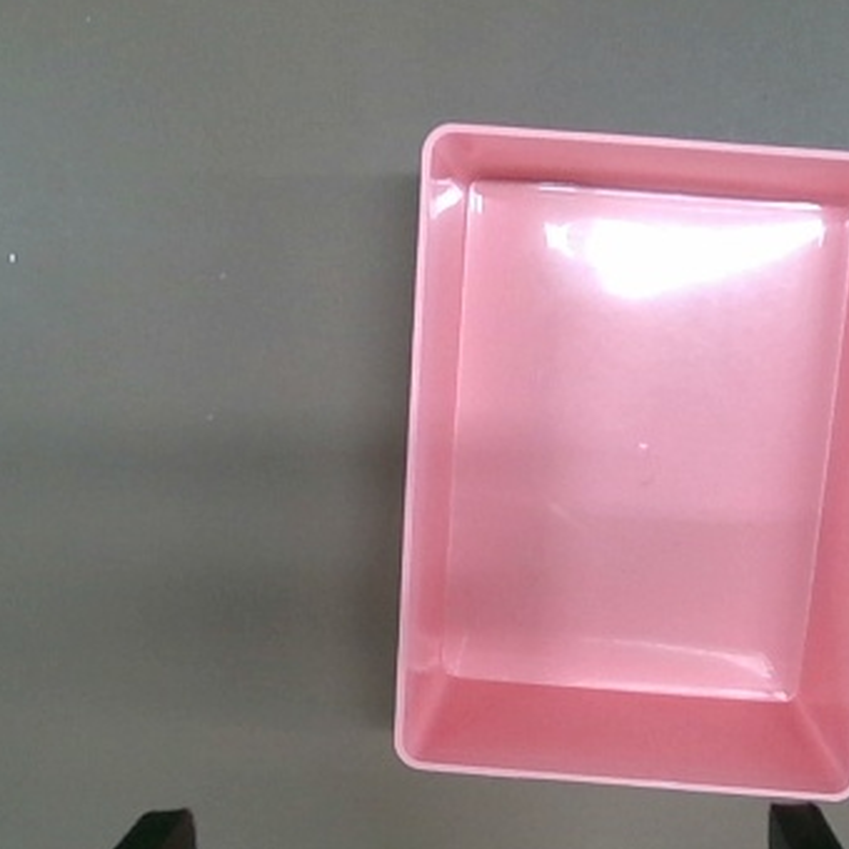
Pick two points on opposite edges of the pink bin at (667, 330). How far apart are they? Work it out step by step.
True size ≈ 32.3 cm
Edges: (637, 782), (684, 142)
Apparent size = √((684 - 637)² + (782 - 142)²) = 642 px
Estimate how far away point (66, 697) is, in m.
0.61
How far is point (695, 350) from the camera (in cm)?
55.5
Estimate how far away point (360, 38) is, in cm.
53.2
